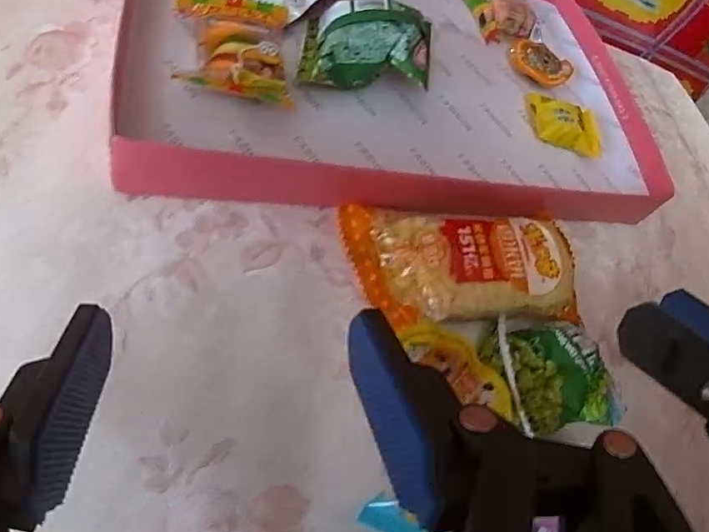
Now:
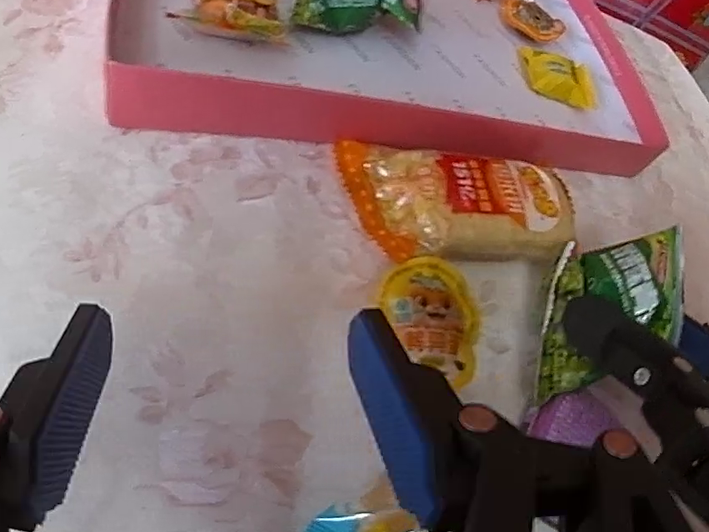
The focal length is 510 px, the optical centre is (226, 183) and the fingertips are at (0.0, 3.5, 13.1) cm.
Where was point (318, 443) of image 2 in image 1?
[317, 507]
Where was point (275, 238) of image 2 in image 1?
[279, 308]
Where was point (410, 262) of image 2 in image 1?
[412, 332]
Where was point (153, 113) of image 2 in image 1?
[159, 180]
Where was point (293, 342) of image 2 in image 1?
[295, 412]
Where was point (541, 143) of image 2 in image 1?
[546, 203]
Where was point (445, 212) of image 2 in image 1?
[448, 282]
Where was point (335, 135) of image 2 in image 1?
[340, 200]
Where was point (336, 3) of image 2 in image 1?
[343, 59]
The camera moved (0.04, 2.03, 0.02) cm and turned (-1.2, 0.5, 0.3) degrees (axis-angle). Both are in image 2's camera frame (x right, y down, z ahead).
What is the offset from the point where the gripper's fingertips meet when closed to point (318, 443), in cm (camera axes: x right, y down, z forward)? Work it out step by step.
Match in image 1: (317, 507)
Lens distortion: too large to triangulate
Estimated depth: about 13.5 cm
Right of the camera: about 2.7 cm
Down from the camera: about 7.7 cm
Offset = (right, down, depth) - fingertips = (2.7, 7.7, 13.5) - (0.0, 3.5, 13.1) = (2.7, 4.2, 0.4) cm
Would closing now pinch that exact spot? no
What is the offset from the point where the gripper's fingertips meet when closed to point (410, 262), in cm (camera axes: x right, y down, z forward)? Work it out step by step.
Match in image 1: (412, 332)
Lens distortion: too large to triangulate
Estimated depth: about 16.0 cm
Right of the camera: about 6.1 cm
Down from the camera: about 2.6 cm
Offset = (right, down, depth) - fingertips = (6.1, 2.6, 16.0) - (0.0, 3.5, 13.1) = (6.1, -0.9, 2.9) cm
Would closing now pinch that exact spot? no
